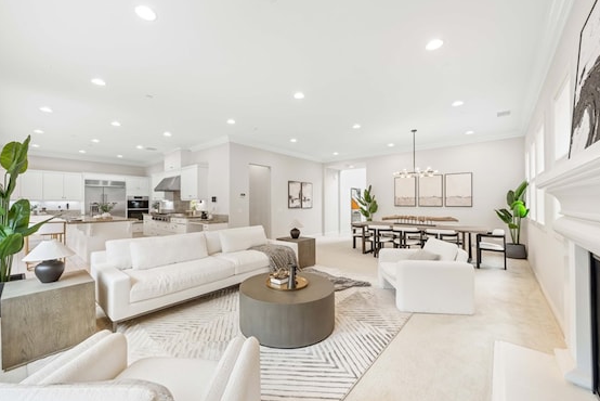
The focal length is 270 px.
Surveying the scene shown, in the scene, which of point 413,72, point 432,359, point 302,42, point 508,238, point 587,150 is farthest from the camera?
point 508,238

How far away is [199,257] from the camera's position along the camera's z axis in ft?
12.0

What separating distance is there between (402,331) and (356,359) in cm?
72

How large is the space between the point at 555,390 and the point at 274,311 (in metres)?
1.83

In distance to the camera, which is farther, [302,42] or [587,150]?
[302,42]

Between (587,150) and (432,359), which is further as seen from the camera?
(432,359)

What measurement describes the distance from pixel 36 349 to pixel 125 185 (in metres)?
9.00

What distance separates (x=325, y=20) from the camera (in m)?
2.35

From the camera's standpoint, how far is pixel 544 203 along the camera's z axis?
3.75 metres

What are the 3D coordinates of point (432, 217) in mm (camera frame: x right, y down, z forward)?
(3362, 408, 6982)

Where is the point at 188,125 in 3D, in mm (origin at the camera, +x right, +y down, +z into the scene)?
(-2411, -1636, 5544)

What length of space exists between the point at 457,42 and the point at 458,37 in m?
0.10

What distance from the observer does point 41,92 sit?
148 inches

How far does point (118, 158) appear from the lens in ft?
30.8

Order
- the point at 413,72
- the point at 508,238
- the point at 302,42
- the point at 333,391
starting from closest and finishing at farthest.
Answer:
the point at 333,391 < the point at 302,42 < the point at 413,72 < the point at 508,238

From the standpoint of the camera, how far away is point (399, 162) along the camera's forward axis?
8.05m

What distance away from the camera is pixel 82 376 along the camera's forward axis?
40.6 inches

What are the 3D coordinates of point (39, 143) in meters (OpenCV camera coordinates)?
(-7.24, -1.59, 6.93)

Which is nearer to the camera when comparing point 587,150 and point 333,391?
point 587,150

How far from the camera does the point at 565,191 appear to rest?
1.50 metres

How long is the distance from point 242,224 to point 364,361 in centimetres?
518

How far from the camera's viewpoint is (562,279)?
2847mm

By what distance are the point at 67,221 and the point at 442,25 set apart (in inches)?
266
